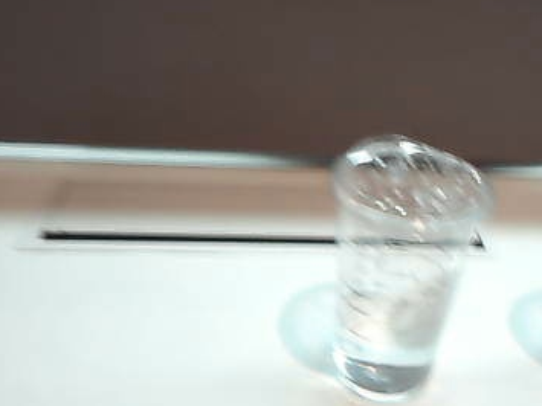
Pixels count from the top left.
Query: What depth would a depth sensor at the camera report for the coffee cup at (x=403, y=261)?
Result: about 38.1 cm
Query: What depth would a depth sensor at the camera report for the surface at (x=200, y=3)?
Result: about 62.5 cm
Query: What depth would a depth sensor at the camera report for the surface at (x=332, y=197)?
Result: about 67.7 cm
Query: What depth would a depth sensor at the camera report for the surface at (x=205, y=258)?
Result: about 58.0 cm
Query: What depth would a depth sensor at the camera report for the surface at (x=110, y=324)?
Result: about 50.9 cm
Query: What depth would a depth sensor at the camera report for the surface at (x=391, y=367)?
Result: about 43.0 cm
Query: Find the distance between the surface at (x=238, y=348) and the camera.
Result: about 48.8 cm
